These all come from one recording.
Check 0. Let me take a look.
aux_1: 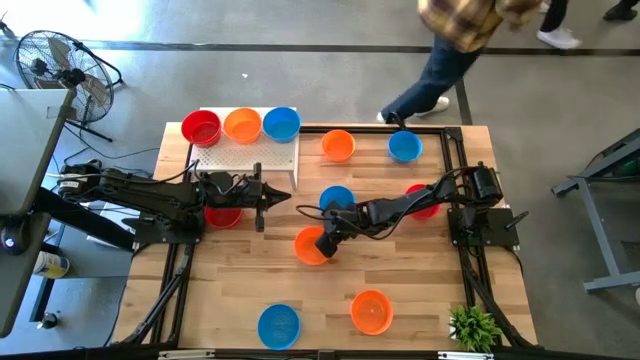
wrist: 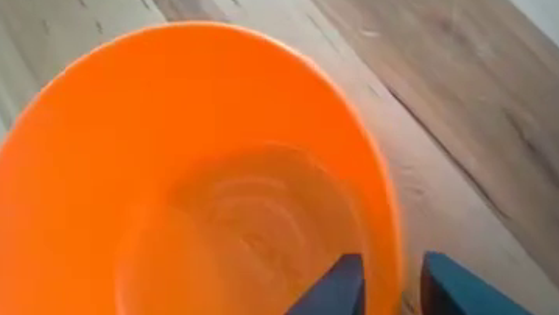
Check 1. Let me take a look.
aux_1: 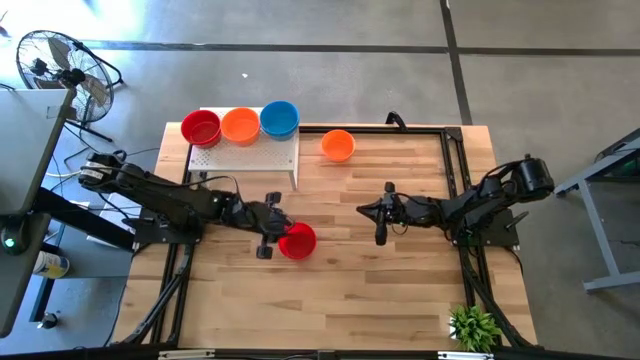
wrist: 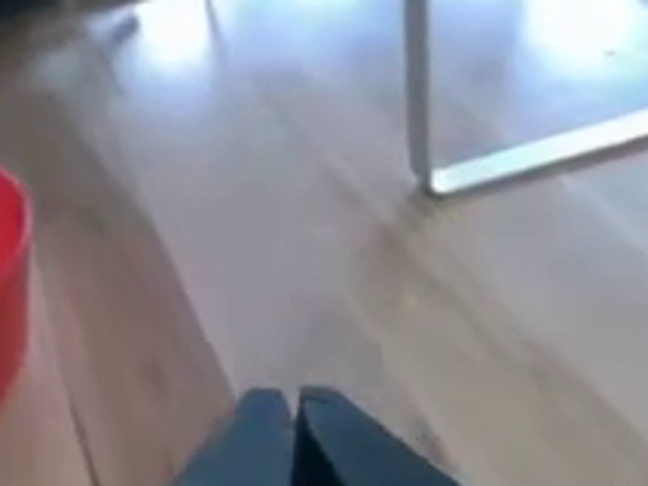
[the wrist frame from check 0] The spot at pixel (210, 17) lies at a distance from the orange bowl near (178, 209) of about 3 inches.
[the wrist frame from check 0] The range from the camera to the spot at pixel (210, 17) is 8 inches.
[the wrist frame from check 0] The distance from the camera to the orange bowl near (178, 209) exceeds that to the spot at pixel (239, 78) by 1 inch.
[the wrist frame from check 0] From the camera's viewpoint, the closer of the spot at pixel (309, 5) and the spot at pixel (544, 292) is the spot at pixel (544, 292).
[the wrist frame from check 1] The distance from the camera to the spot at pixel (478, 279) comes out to 12 inches.
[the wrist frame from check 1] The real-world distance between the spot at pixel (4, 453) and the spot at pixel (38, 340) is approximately 2 inches.
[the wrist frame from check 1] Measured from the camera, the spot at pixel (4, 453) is 11 inches away.
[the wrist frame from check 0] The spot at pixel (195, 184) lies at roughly 6 inches from the camera.
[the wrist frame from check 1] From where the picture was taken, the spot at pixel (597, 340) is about 11 inches away.
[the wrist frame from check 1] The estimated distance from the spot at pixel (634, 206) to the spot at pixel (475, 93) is 4 inches.
